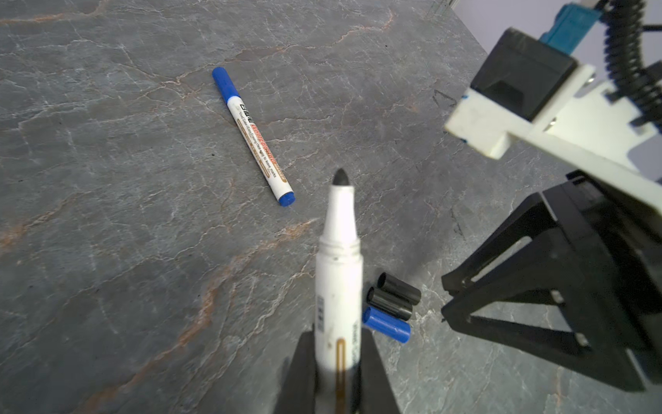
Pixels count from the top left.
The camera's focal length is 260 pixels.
Please tell me the depth of the white pen at (337, 276) as seen from the camera.
a: 7.0 centimeters
b: 3.2 centimeters
a
Say the depth of the point at (539, 17).
a: 49.4 centimeters
b: 27.7 centimeters
a
Of the two, the point at (86, 361) and the point at (420, 361), which is closest to the camera?
a: the point at (420, 361)
b: the point at (86, 361)
b
Estimate depth: the point at (518, 395).
a: 10.3 centimeters
b: 48.5 centimeters
c: 4.7 centimeters
d: 22.3 centimeters
d
How far apart are the point at (518, 395) and the white pen at (337, 276) in real space, point to point?
a: 38.2 centimeters
b: 25.4 centimeters
b
Depth to the point at (400, 146), please.
a: 169.4 centimeters
b: 95.3 centimeters
c: 53.7 centimeters
d: 30.2 centimeters
d
